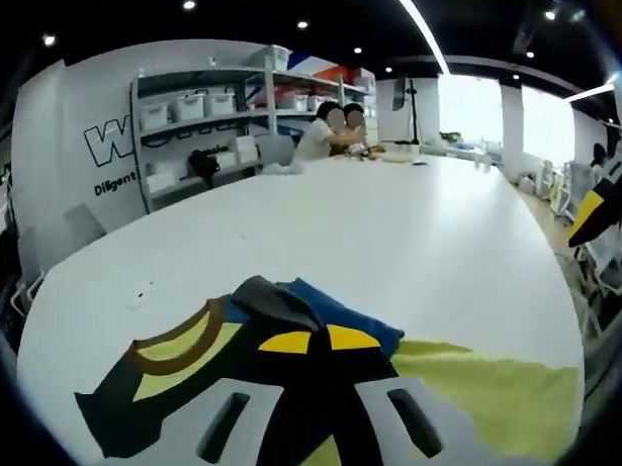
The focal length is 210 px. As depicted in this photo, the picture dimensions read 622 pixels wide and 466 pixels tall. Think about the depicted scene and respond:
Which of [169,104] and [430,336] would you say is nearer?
[430,336]

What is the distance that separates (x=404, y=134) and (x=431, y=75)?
7.176ft

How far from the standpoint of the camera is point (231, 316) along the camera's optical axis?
217mm

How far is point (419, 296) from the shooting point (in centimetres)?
22.1

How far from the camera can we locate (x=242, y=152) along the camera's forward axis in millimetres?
2154

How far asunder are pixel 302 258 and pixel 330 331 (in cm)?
22.8

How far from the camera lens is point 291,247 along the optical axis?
1.176 ft

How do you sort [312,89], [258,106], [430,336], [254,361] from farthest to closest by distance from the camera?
[312,89], [258,106], [430,336], [254,361]

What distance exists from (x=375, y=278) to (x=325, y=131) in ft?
5.504

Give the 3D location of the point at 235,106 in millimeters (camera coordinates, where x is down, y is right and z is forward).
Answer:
(-1743, -1060, 2470)

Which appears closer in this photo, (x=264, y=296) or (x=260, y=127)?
(x=264, y=296)

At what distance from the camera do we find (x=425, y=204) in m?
0.486

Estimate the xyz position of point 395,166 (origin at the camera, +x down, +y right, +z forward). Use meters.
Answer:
(-0.345, 0.437, 1.012)

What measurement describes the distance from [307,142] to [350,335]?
1.828 m

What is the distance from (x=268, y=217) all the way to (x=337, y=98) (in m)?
3.918

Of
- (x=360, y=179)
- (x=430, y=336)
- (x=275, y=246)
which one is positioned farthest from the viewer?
(x=360, y=179)

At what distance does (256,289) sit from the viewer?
13.7 centimetres

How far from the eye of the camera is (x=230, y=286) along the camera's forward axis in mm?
274

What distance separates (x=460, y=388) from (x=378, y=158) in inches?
52.91

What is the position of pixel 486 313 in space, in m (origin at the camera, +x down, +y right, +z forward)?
(0.092, 0.198, 0.169)

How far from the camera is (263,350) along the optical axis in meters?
0.081

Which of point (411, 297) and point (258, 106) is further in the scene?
point (258, 106)

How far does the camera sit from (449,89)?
3.720 metres
